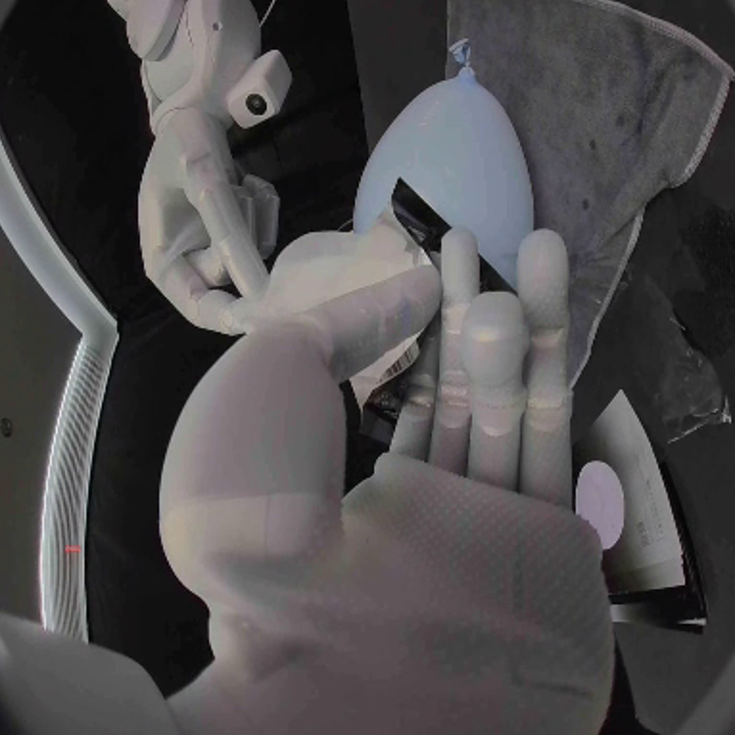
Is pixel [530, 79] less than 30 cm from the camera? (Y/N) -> Y
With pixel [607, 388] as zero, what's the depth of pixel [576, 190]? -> -4.2 cm
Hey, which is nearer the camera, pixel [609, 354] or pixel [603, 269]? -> Pixel [603, 269]
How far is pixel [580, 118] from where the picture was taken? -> 11.9 cm
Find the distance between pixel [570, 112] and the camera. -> 12.5 cm
